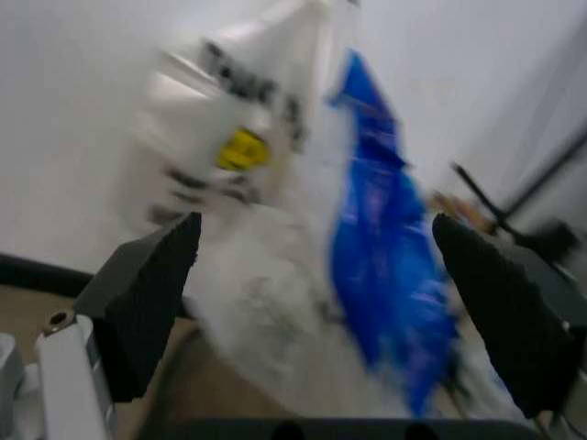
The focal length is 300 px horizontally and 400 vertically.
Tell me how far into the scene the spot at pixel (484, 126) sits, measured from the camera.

64.3 cm

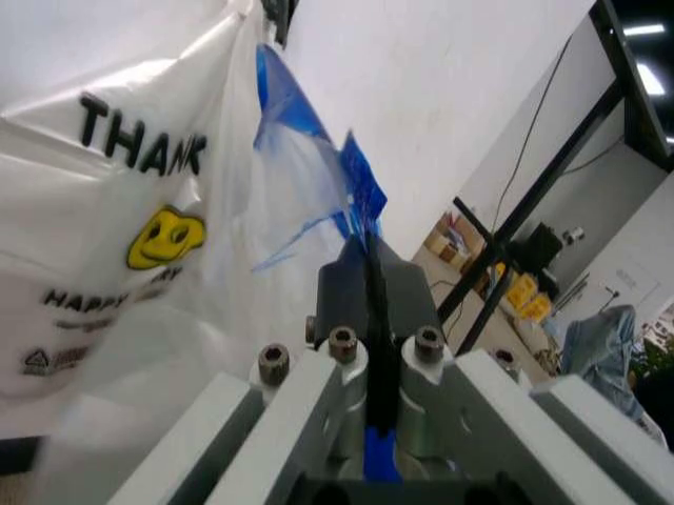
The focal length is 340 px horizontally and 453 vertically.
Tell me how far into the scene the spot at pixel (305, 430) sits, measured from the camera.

6.5 cm

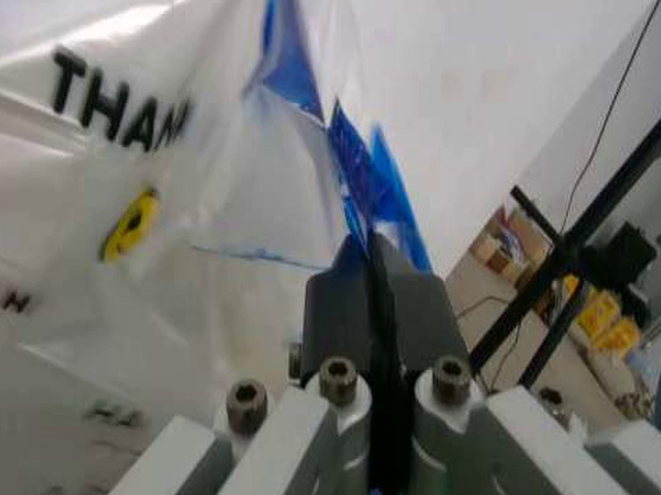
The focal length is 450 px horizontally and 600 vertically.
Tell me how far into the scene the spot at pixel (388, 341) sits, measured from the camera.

10.4 cm

